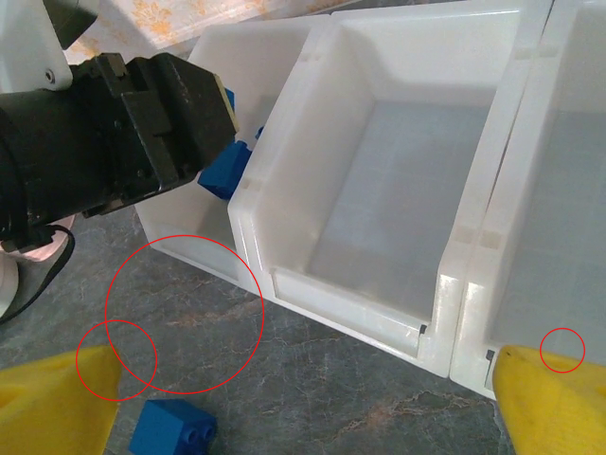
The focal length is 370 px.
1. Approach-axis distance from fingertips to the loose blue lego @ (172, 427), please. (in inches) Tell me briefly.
Roughly 3.3 inches ahead of the tips.
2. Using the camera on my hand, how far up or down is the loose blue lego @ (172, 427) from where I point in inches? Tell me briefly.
Move 5.7 inches down.
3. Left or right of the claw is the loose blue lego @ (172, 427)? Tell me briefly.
Confirmed: left.
